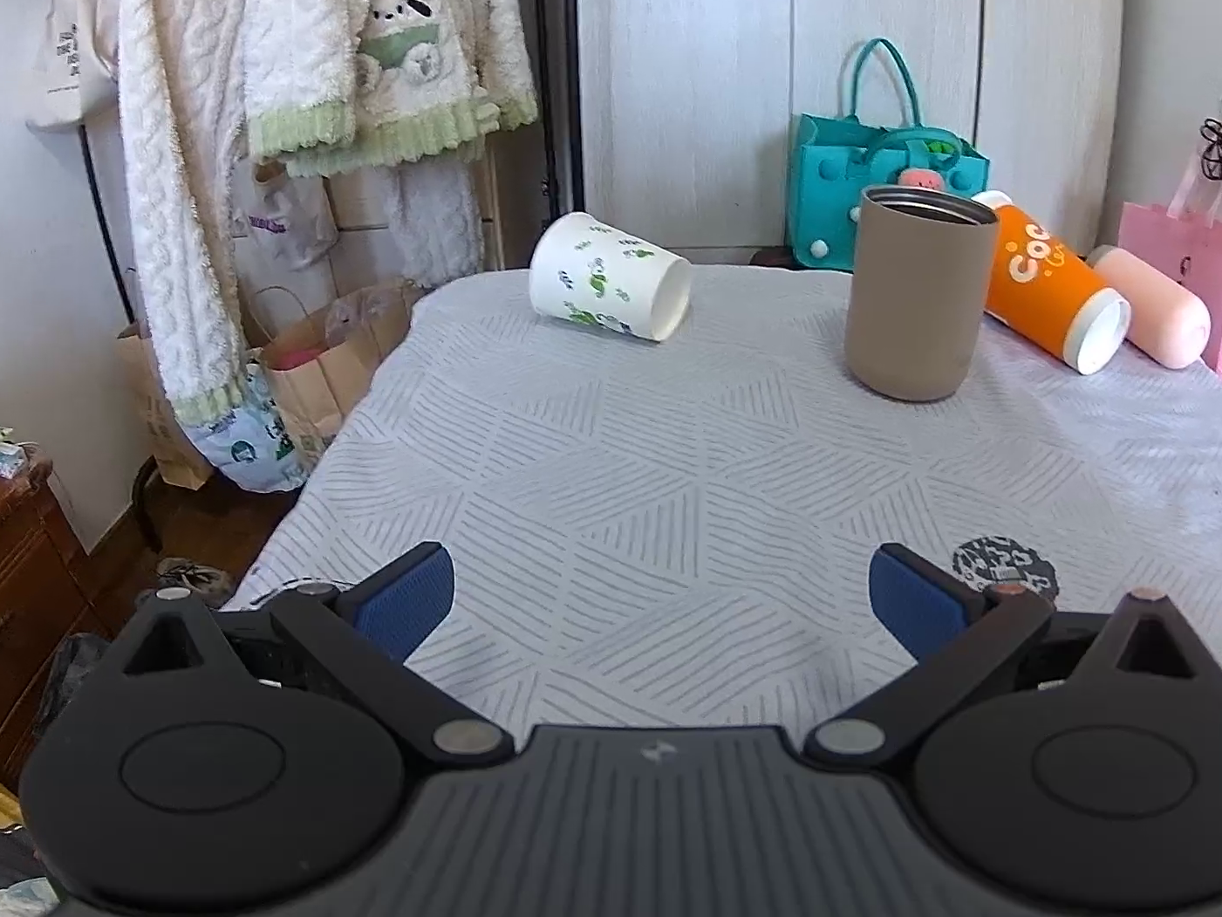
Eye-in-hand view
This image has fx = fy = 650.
the white paper cup at pixel (590, 273) overall length: 10 cm.
the white paper cup at pixel (590, 273) grasp width: 6 cm.
greater camera distance (the tan tumbler at pixel (925, 249), the orange cup at pixel (1046, 292)): The orange cup.
